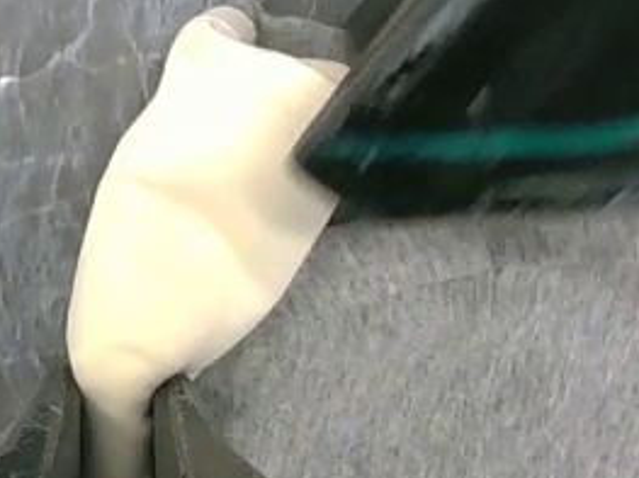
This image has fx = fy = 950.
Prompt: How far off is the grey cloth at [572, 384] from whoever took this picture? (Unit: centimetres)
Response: Roughly 19.2 cm.

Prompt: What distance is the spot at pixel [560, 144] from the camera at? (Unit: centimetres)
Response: Roughly 9.7 cm.

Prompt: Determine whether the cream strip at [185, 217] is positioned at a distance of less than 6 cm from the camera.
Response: No.

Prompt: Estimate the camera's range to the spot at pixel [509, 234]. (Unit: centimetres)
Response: 17.6 cm, roughly.

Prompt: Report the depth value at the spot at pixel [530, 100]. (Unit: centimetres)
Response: It's about 9.6 cm away.

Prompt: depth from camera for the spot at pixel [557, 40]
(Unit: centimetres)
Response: Looks like 9.2 cm.

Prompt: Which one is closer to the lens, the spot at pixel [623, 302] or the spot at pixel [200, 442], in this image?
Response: Going with the spot at pixel [200, 442].

